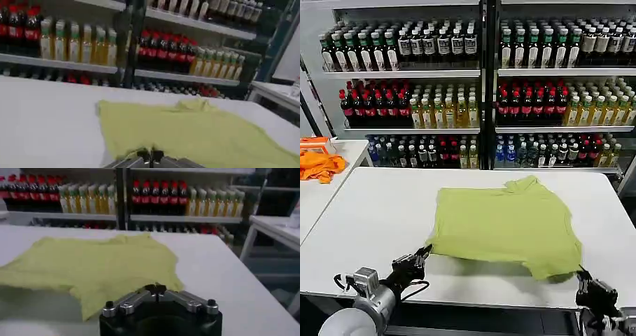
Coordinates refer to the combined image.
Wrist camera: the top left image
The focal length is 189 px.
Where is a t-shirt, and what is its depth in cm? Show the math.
Position in the image: (206, 139)
Edges: (100, 119), (288, 150)
Apparent span = √((288 − 100)² + (150 − 119)²) = 191 px
Actual span ≈ 54.0 cm
Distance from the camera = focal length × actual span ÷ apparent span = 189 × 54.0 ÷ 191 = 53.4 cm
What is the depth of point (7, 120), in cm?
40.2
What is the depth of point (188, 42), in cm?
127.6
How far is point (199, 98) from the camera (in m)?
0.768
